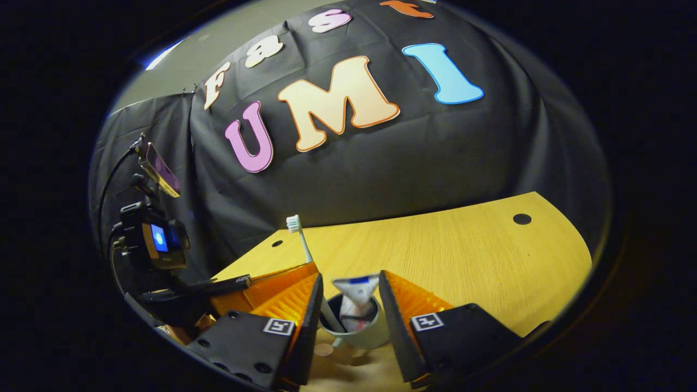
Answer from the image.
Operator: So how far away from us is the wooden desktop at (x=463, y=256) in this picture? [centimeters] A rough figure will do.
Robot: Around 25 centimeters.
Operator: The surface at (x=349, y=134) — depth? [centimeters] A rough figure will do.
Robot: Around 49 centimeters.
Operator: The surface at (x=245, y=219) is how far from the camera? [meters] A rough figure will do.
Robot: Around 0.70 meters.
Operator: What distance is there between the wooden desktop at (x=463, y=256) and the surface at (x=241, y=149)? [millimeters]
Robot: Around 813 millimeters.
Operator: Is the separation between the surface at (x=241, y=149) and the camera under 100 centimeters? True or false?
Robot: True.
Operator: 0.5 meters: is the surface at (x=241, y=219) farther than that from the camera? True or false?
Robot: True.
